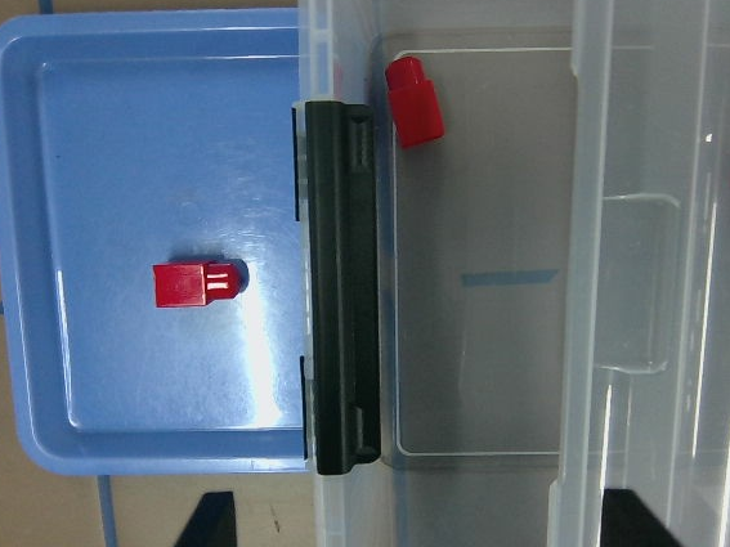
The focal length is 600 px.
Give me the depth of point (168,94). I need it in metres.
Roughly 0.442 metres.
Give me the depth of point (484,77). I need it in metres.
Roughly 0.433 metres.
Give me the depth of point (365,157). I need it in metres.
Roughly 0.282 metres.
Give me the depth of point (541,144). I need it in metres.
Roughly 0.437 metres.
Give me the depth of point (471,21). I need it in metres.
Roughly 0.428 metres.
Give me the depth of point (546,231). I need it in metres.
Roughly 0.445 metres.
